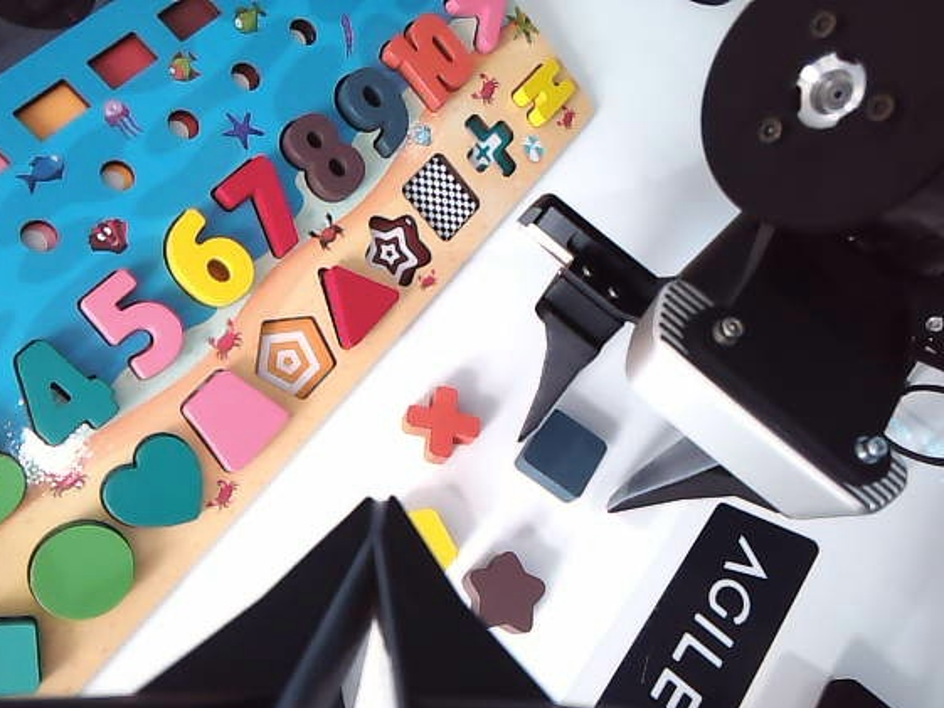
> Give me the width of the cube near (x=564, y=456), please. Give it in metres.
I'd put it at 0.030 m.
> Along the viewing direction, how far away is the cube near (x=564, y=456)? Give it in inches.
It's 12.8 in away.
